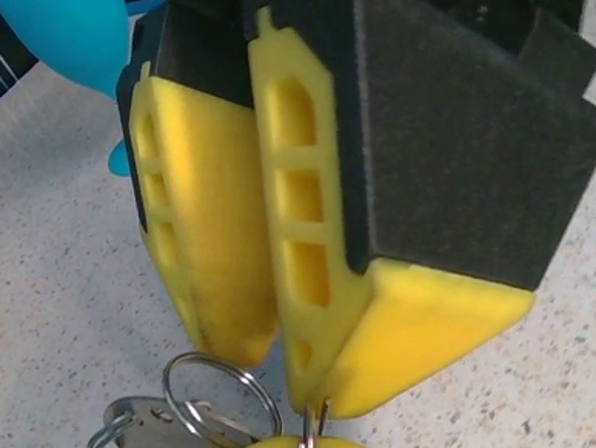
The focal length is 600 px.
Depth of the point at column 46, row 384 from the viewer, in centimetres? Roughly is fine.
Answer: 34 centimetres
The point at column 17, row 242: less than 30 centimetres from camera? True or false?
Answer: false
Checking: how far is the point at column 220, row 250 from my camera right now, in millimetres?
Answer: 130 millimetres
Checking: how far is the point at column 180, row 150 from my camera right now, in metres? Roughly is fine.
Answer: 0.12 metres
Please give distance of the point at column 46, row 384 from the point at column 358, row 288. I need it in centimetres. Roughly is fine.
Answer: 32 centimetres
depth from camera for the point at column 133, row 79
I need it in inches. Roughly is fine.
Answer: 5 inches
